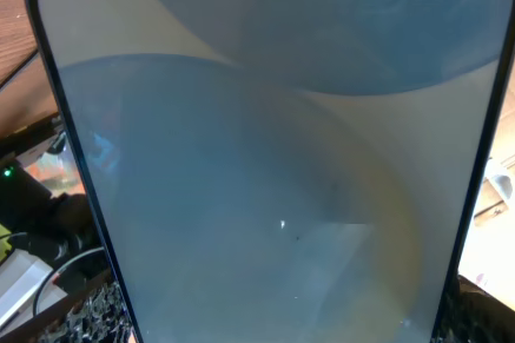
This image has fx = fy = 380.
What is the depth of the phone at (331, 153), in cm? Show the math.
Actual size ≈ 7.7 cm
Edges: (75, 155), (488, 152)
Size in the image = √((488 - 75)² + (155 - 152)²) = 413 px
Depth = focal length · actual size / size in the image = 380 · 7.7 / 413 = 7.1 cm
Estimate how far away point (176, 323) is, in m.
0.093
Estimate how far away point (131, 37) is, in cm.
6.2
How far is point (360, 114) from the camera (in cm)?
6.8
